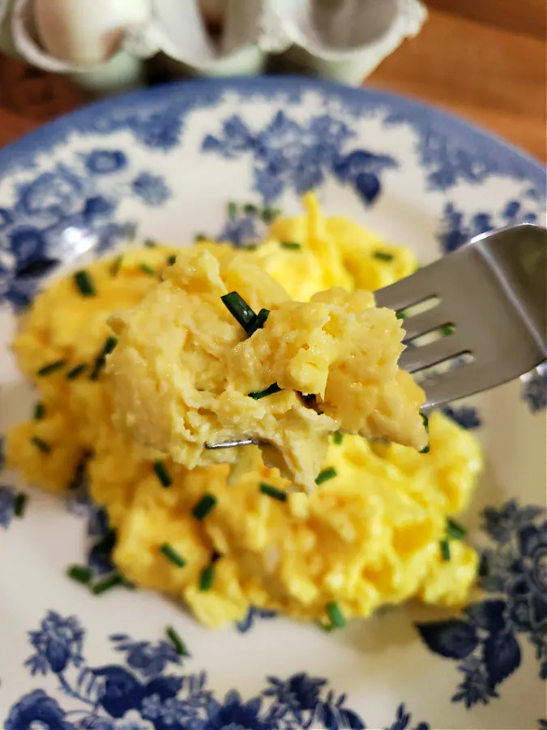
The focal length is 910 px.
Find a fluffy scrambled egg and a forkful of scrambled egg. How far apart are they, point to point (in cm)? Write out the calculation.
Fluffy scrambled egg: pixel (255, 506), depth: about 20.8 cm
Forkful of scrambled egg: pixel (258, 367), depth: about 17.0 cm
Gap across the image: about 3.2 cm
Depth gap = 20.8 - 17.0 = 3.8 cm
Distance = sqrt(gap across the image^2 + depth gap^2) = sqrt(3.2^2 + 3.8^2) = 5.0 cm
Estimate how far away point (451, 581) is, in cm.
21.1
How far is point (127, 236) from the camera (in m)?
0.245
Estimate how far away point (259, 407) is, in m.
0.167
